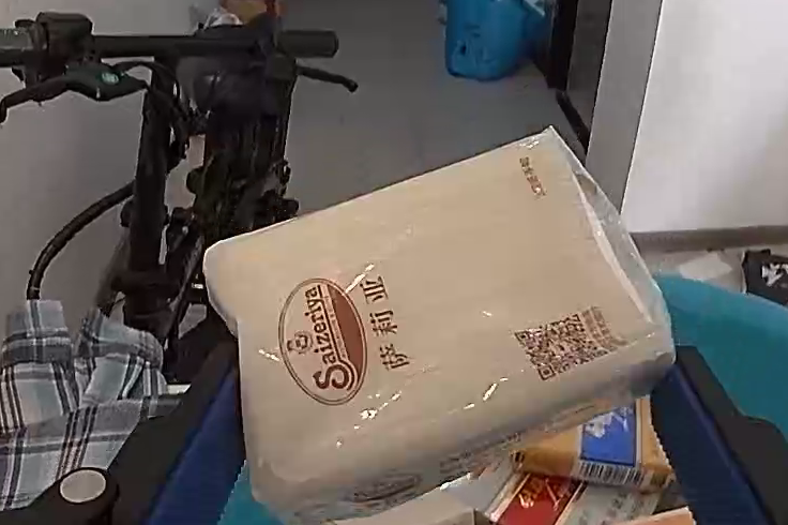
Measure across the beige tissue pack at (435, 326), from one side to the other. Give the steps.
True span: about 5.4 cm
Edge pixels: (387, 186), (483, 466)
Apparent span = sqrt((483 - 387)^2 + (466 - 186)^2) = 296 px
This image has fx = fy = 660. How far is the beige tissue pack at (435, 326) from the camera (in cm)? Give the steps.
Depth = focal length * true span / apparent span = 660 * 5.4 / 296 = 12.0 cm
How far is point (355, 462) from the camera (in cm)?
9.7
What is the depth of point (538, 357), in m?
0.106
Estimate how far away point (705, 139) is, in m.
1.547
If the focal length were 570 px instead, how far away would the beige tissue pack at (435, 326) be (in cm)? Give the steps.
Depth = focal length * true span / apparent span = 570 * 5.4 / 296 = 10.4 cm
